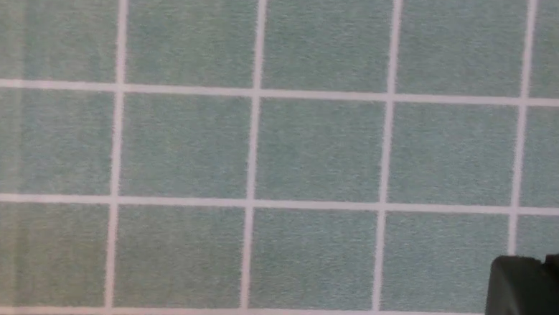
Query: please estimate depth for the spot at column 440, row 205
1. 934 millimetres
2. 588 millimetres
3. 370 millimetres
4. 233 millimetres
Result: 4
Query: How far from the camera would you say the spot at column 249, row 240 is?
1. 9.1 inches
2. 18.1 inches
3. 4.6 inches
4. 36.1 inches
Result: 1
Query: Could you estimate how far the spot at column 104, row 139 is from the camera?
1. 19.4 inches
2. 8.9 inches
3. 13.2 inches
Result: 2
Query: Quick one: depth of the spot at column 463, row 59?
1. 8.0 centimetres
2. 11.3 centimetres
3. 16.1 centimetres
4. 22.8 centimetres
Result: 4
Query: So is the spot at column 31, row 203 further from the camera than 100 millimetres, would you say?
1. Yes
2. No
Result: 1
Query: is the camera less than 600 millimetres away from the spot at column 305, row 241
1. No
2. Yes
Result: 2
